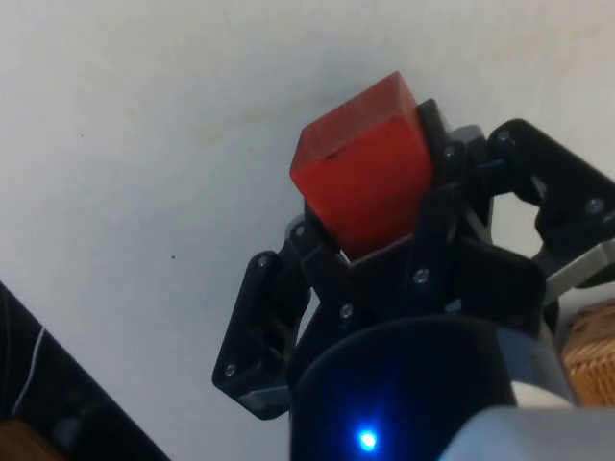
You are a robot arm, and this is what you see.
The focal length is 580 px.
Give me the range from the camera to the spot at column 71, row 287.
about 0.500 m

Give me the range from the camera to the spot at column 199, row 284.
about 0.477 m

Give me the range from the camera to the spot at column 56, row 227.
about 0.460 m

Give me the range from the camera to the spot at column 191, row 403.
about 0.579 m

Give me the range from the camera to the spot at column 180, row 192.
about 0.422 m

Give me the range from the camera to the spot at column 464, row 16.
about 0.321 m

